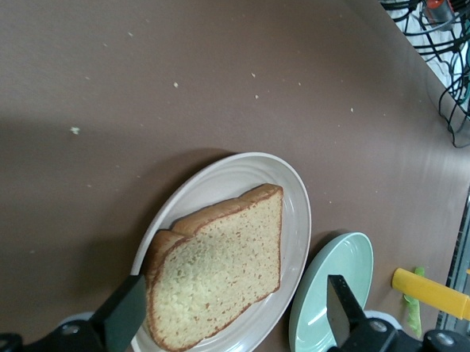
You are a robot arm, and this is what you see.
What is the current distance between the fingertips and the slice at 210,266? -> 3.5 inches.
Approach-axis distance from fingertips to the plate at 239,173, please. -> 4.2 inches.
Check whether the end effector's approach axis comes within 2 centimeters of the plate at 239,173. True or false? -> False.
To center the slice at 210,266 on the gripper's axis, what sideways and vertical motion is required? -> 1.1 inches to the left, 1.1 inches down.
